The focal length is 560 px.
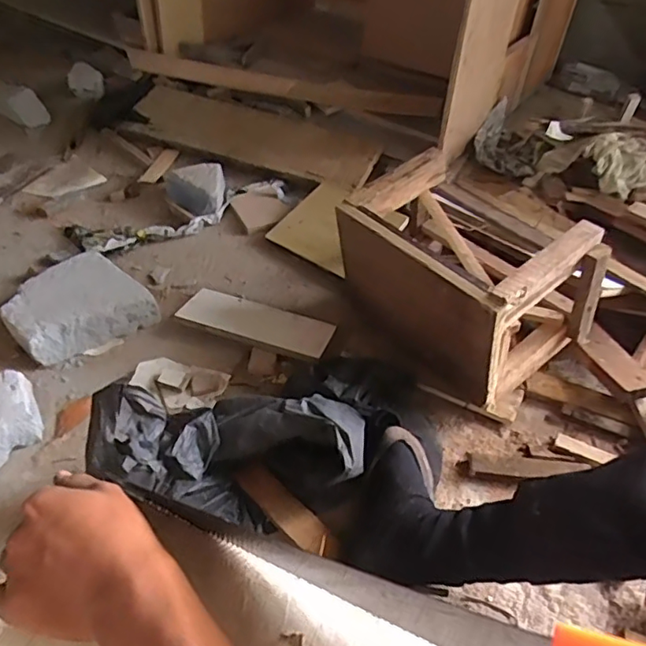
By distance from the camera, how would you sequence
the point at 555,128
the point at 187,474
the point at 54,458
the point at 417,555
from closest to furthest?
the point at 417,555 < the point at 187,474 < the point at 54,458 < the point at 555,128

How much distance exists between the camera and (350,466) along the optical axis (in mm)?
683

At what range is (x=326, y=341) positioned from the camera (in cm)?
94.2

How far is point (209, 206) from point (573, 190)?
2.675ft

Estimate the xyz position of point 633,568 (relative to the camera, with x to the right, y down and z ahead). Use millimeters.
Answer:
(302, 239, 543)

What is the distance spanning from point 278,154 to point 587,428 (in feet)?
2.910

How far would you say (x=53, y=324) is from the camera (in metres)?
0.889

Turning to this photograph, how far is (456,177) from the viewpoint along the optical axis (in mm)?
1281

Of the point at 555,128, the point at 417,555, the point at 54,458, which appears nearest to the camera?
the point at 417,555

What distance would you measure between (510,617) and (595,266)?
18.42 inches

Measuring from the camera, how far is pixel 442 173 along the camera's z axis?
0.925 metres

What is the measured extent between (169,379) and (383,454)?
364mm

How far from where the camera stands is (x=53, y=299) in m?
0.914

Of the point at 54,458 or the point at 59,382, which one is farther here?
the point at 59,382

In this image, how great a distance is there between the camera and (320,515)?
767mm

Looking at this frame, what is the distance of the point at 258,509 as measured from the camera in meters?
0.733

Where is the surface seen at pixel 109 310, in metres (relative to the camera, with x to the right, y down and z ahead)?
(-0.353, -0.020, 0.923)

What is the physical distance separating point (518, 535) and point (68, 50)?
1.861 metres

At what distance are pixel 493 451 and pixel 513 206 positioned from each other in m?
0.575

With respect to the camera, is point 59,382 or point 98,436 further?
point 59,382

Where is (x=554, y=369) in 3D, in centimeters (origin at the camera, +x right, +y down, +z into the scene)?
(39.9, 8.0, 96.2)

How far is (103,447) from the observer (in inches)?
26.11

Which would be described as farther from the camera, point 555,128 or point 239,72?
point 239,72
